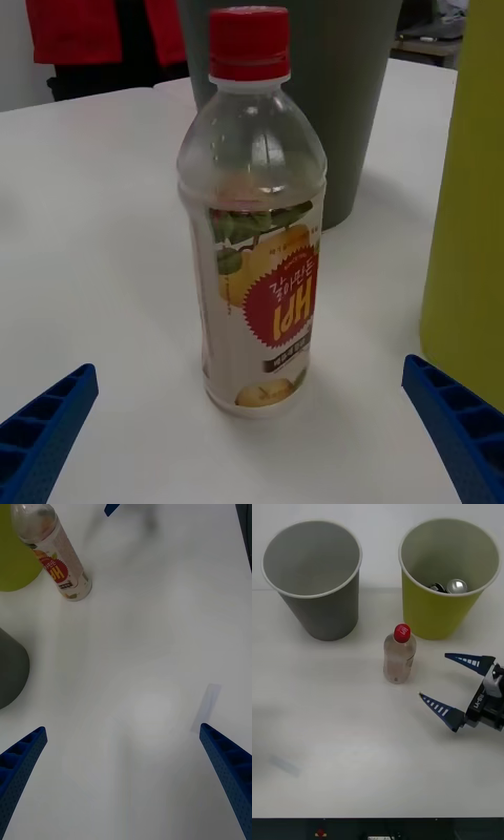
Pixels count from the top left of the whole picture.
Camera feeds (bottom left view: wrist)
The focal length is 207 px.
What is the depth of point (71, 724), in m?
0.352
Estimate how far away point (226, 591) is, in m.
0.370
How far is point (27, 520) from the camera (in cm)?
28.1
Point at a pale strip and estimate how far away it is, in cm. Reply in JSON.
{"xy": [207, 706], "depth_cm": 31.7}
